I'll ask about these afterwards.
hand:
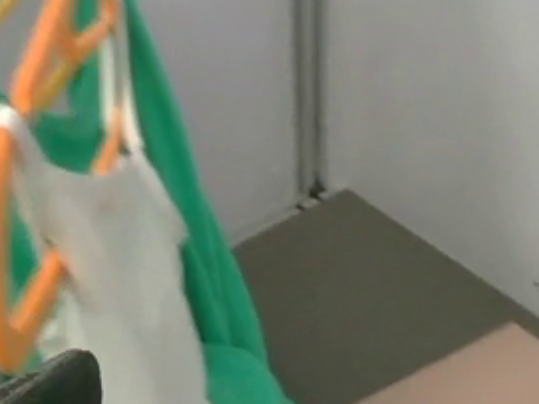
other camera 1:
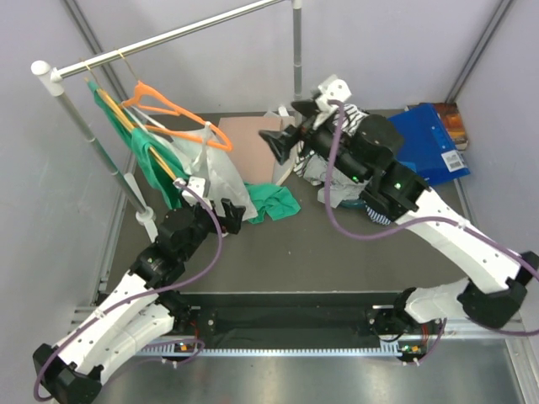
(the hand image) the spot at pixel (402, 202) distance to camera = 0.908 m
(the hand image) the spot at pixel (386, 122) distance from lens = 0.875 m
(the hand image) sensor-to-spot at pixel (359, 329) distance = 0.791 m
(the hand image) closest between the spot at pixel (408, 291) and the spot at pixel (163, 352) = the spot at pixel (163, 352)
